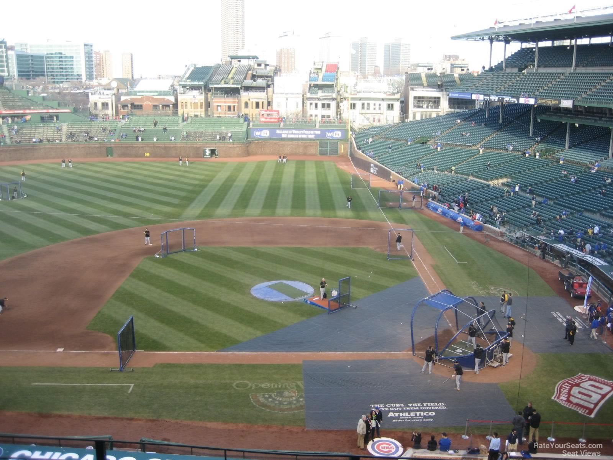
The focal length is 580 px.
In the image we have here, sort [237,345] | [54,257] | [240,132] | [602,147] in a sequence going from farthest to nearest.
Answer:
[240,132] → [602,147] → [54,257] → [237,345]

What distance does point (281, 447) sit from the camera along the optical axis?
15602 millimetres

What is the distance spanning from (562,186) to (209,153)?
4316cm

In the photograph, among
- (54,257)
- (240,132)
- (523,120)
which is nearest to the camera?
(54,257)

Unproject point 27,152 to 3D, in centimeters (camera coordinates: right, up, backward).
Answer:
(-3284, 914, -6800)

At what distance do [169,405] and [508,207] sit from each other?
3199 centimetres

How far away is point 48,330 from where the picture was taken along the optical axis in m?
23.0

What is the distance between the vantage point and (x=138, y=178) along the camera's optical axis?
5750 centimetres

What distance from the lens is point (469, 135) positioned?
62906 millimetres

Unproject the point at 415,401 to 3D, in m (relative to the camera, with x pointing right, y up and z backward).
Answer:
(3.43, -5.39, -18.16)

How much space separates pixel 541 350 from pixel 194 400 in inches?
510

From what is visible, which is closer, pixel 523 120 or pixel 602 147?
pixel 602 147

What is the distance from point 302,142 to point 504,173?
31.6 meters

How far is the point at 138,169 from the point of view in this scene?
63.3 meters

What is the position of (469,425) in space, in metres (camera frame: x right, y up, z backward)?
(4.76, -5.72, -16.88)

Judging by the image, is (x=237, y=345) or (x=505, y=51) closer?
(x=237, y=345)

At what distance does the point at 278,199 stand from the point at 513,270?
22907 millimetres

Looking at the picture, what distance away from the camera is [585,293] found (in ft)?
88.2

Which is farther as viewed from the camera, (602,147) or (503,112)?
(503,112)

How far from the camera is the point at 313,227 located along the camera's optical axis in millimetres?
40375

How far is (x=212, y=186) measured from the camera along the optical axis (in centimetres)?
5450

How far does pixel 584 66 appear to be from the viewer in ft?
172

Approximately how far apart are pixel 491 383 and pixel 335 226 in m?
22.3
